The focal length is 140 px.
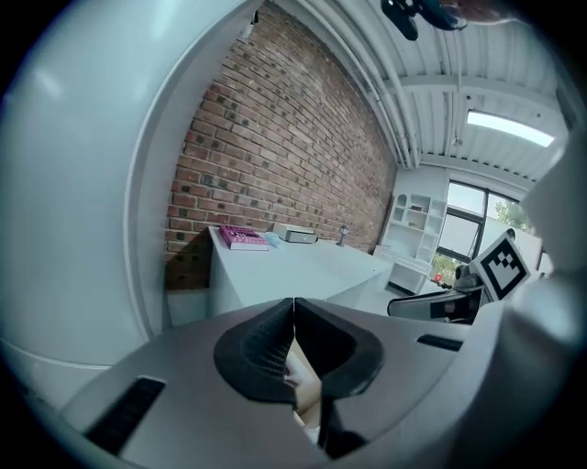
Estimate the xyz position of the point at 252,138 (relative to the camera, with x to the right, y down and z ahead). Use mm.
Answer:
(-210, -508, 650)

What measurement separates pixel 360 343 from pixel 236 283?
296mm

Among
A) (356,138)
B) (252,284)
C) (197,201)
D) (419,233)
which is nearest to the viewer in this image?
(252,284)

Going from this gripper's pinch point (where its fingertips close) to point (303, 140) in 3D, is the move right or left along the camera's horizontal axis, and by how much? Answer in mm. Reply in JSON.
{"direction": "right", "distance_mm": 70}

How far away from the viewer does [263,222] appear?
857mm

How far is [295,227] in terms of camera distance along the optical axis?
0.93 metres

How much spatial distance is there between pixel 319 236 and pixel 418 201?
2387mm

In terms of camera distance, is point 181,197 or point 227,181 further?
point 227,181

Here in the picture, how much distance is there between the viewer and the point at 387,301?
1779 millimetres

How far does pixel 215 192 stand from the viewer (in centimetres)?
62.8

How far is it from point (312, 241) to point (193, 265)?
727mm

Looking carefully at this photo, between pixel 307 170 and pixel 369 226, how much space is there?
162.9 cm

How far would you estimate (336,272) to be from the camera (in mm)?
539

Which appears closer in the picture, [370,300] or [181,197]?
[181,197]

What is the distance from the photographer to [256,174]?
2.402 ft

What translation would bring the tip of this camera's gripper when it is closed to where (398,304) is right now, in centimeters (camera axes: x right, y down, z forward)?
(13.6, 4.3, 3.8)

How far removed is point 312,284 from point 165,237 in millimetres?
682

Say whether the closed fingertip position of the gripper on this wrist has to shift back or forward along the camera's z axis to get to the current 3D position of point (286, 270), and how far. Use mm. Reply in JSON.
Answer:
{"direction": "forward", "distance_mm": 325}

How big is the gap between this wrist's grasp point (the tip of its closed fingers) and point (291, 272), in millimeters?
331

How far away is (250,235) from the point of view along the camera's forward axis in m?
0.59

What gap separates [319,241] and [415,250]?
2.27m

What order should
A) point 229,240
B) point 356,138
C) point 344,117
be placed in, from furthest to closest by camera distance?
point 356,138, point 344,117, point 229,240

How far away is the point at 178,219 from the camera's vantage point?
0.55 m

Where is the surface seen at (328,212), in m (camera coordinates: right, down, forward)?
(0.345, -0.195, 1.261)

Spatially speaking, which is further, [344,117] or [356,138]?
[356,138]

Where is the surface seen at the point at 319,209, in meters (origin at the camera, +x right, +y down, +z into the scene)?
(0.239, -0.203, 1.168)

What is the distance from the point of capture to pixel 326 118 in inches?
35.69
